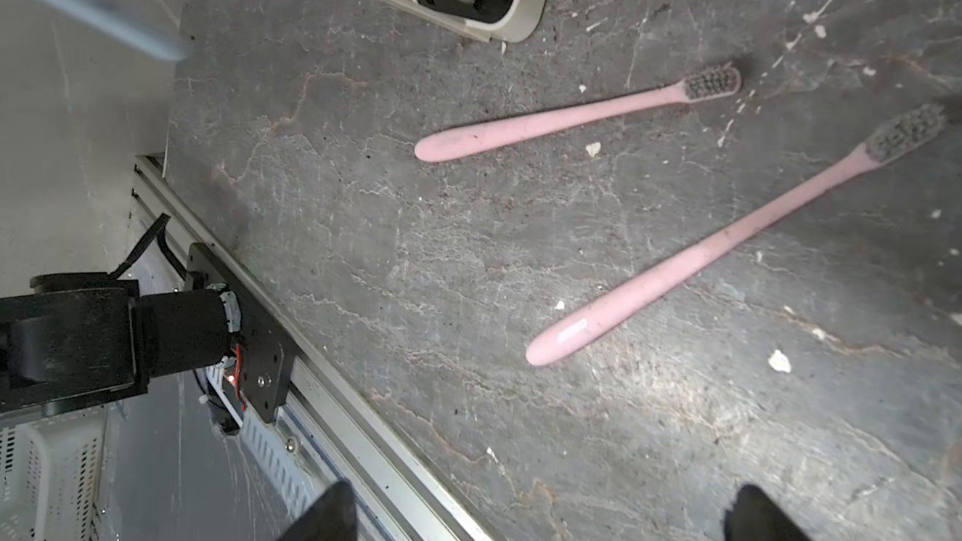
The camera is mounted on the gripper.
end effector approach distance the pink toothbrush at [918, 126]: 86 millimetres
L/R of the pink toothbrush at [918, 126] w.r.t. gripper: Right
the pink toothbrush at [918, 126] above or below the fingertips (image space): Above
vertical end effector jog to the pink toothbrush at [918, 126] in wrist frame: Up: 46 millimetres
